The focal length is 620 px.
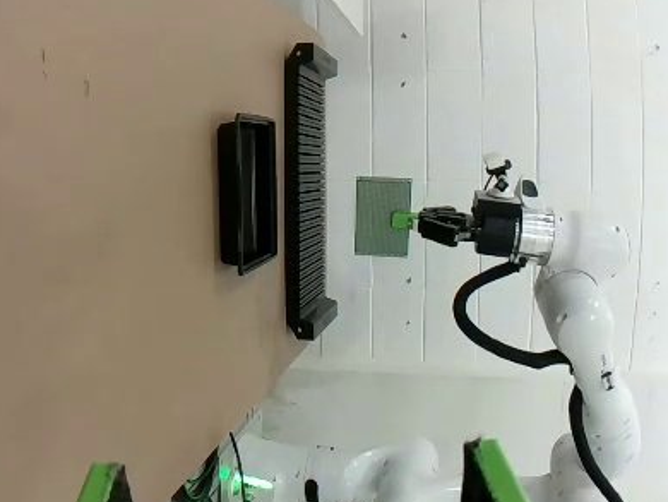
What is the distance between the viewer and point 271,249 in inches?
32.63

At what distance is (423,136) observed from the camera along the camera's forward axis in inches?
80.66

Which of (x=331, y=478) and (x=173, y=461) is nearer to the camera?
(x=173, y=461)

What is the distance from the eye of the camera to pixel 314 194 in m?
1.06

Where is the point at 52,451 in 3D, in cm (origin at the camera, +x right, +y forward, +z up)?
(-20.6, 40.5, -14.6)

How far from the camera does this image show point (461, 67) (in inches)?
78.38

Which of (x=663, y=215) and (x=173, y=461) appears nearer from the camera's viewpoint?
(x=173, y=461)

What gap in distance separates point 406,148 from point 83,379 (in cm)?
173.6

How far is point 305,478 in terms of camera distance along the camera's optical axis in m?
1.11

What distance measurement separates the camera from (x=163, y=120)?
57.3 centimetres

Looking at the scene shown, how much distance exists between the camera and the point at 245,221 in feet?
2.59

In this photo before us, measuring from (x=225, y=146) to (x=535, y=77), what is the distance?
60.61 inches

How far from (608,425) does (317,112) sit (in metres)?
0.69

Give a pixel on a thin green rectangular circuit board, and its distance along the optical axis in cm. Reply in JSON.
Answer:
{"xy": [384, 218], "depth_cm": 89.1}

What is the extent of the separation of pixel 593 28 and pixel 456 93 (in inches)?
20.78

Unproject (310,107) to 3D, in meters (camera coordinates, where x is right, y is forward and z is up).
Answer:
(-0.038, 1.017, 0.240)

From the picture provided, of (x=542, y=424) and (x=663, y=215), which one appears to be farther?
(x=542, y=424)

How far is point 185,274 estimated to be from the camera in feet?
2.08
